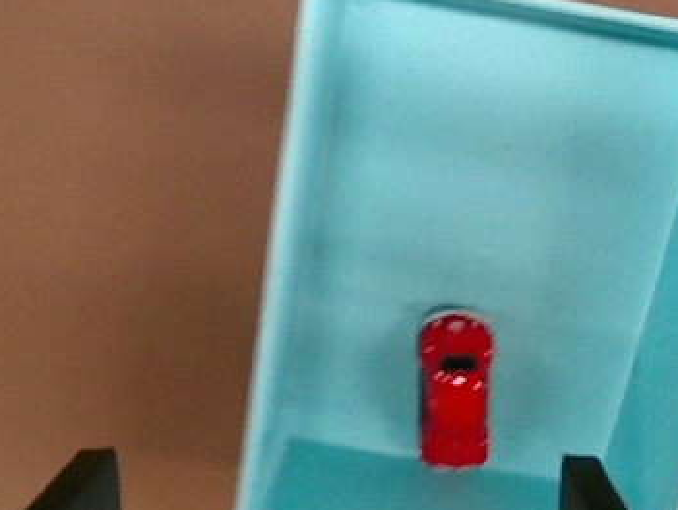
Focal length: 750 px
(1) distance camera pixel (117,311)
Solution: Approx. 19.4 inches.
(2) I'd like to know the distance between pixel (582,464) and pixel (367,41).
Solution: Approx. 12.9 inches.
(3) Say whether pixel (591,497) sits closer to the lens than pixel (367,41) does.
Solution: Yes.
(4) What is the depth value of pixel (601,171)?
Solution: Approx. 17.1 inches.
